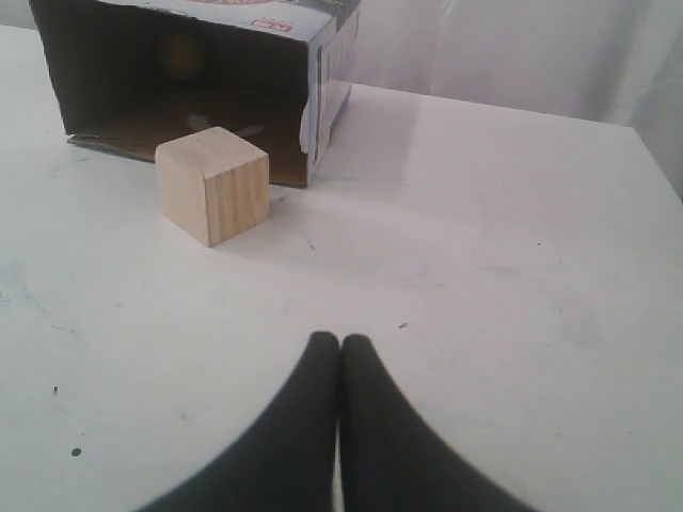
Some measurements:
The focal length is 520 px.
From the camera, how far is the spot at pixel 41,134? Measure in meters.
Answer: Close to 0.511 metres.
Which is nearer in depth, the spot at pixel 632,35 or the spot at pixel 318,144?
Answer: Closer: the spot at pixel 318,144
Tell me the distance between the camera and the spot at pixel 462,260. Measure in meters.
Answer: The spot at pixel 462,260 sits about 0.411 metres away.
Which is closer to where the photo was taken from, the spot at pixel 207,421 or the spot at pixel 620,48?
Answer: Pretty sure it's the spot at pixel 207,421.
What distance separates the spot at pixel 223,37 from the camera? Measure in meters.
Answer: Roughly 0.635 metres from the viewpoint.
